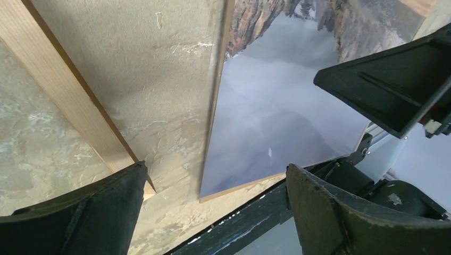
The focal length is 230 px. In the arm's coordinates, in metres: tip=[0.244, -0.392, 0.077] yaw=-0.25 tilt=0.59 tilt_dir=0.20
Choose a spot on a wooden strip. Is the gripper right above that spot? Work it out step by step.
Wooden strip: pixel (28, 39)
Where the gripper would land: (181, 124)
Error right in the picture ≈ -0.072 m
Error up in the picture ≈ 0.080 m
Picture right, in the arm's axes = (cos(yaw), sin(yaw)) = (cos(-0.25), sin(-0.25)) = (0.969, -0.247)
Picture up, in the arm's axes = (-sin(yaw), cos(yaw)) = (0.247, 0.969)
Move = error right * picture right + error up * picture up = -0.072 * (0.969, -0.247) + 0.080 * (0.247, 0.969) = (-0.050, 0.095) m
Target = tip + move = (0.244, -0.392) + (-0.050, 0.095) = (0.194, -0.297) m
Length of the move = sqrt((-0.050)^2 + 0.095^2) = 0.107 m
Lined up (within 0.02 m)? 0.107 >= 0.02, so no
